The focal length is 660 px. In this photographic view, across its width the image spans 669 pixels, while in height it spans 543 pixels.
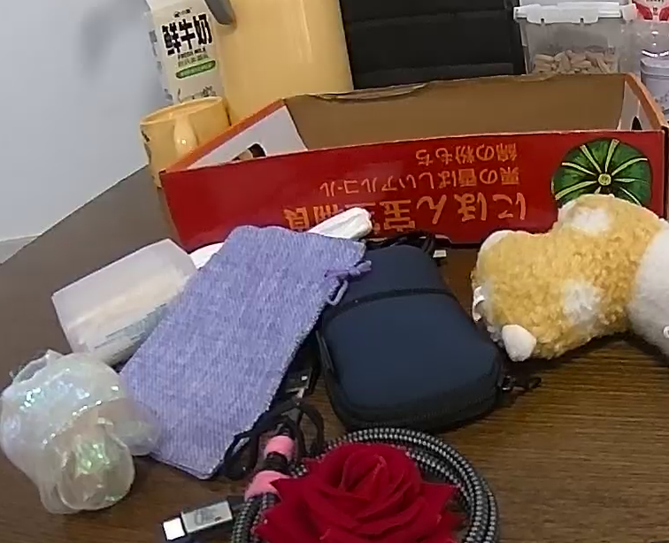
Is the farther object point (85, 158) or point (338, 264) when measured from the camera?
point (85, 158)

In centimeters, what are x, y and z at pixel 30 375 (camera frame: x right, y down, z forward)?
(-13.2, 3.9, 26.1)

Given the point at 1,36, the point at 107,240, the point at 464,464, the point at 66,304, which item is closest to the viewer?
the point at 464,464

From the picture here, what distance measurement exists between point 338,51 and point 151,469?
52.5 centimetres

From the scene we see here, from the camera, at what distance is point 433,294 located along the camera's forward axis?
306 millimetres

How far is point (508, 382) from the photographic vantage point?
256 mm

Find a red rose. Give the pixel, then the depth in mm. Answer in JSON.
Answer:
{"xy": [360, 517], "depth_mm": 184}

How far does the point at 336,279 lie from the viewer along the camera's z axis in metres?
0.319

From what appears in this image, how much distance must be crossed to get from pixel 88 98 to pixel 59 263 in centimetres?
61.8

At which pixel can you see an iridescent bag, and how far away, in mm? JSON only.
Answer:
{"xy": [68, 433], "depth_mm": 238}

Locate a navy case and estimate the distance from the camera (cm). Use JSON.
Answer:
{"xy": [406, 345], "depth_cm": 27.1}

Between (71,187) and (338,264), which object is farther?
(71,187)

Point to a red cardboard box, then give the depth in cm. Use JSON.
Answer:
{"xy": [413, 187], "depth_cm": 39.5}

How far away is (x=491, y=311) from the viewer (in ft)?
0.903

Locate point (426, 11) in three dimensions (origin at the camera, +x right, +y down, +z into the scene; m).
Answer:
(0.096, -0.302, 0.713)

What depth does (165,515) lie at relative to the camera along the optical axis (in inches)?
9.71

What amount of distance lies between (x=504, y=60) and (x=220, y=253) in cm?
47.3

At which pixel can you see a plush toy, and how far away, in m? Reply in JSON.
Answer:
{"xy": [626, 292], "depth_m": 0.269}

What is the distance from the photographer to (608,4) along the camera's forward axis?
0.680 metres

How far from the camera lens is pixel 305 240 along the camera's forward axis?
34.9 cm

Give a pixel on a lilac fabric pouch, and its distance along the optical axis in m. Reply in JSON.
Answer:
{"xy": [238, 335], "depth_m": 0.323}

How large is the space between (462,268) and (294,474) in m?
0.195

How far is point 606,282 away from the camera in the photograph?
266 mm
